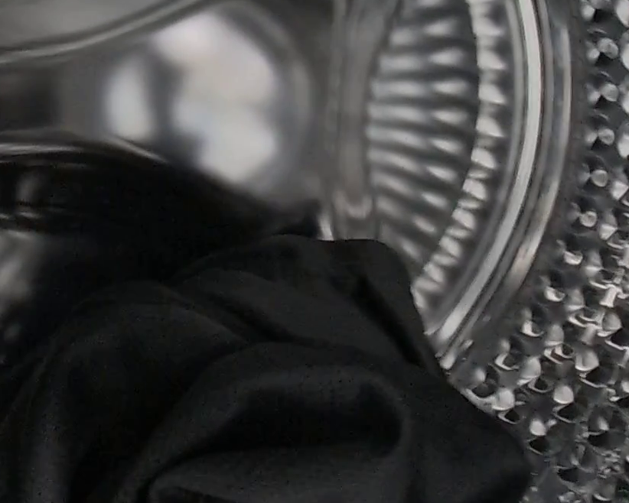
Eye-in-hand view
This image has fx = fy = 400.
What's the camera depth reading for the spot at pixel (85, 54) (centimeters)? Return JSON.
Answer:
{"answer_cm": 12.0}
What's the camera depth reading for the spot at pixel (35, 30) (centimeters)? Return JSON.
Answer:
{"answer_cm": 11.0}
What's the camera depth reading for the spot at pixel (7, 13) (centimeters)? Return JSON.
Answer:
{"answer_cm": 10.4}
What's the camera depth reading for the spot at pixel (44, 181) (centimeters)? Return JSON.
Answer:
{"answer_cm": 13.4}
